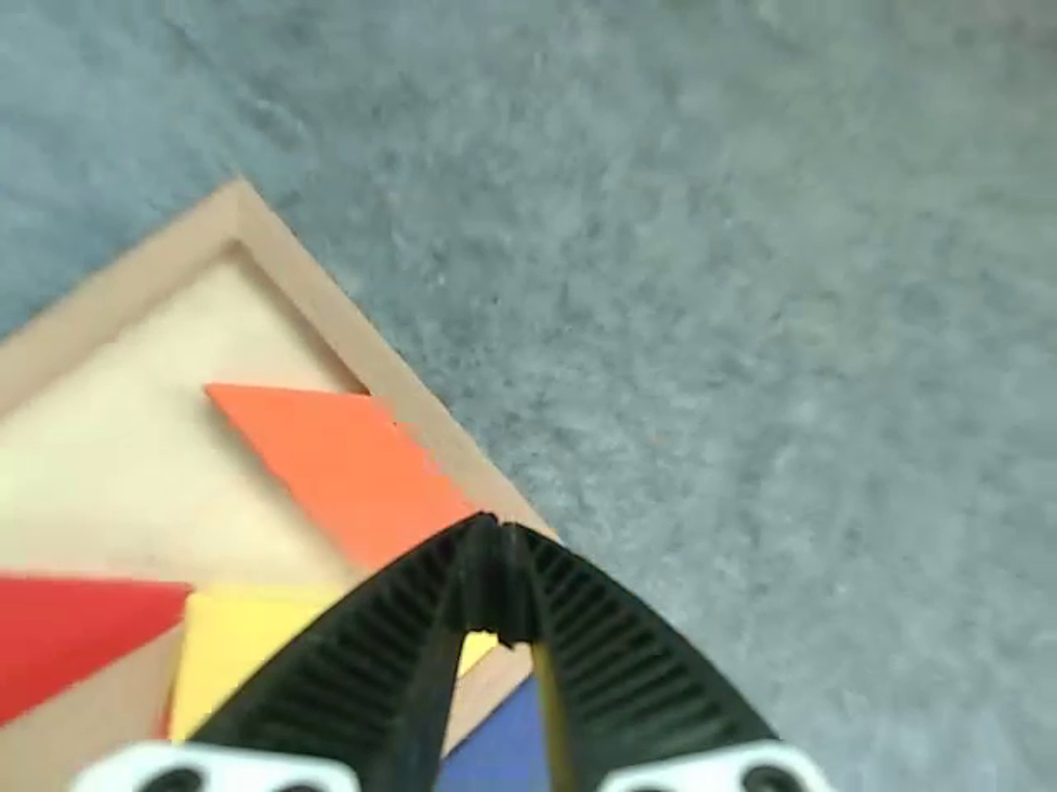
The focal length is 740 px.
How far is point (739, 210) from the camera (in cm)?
19.0
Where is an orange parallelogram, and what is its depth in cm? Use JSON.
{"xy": [332, 454], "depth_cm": 15.9}
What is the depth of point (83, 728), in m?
0.142
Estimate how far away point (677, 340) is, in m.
0.183
